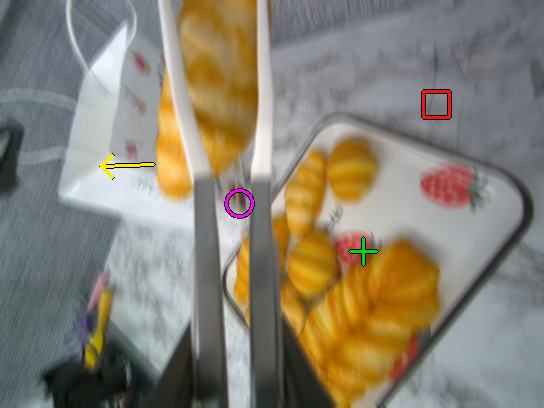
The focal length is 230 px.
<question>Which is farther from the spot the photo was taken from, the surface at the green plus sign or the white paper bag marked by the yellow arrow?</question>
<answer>It would be the surface at the green plus sign.</answer>
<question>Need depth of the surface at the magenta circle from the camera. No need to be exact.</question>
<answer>The surface at the magenta circle sits about 17 inches away.</answer>
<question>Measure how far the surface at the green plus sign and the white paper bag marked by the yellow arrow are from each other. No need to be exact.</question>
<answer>That's roughly 13 inches.</answer>
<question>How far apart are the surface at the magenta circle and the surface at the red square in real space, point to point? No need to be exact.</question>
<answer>Estimated: 13 inches.</answer>
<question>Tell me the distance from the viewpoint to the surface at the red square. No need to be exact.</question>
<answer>That's 14 inches.</answer>
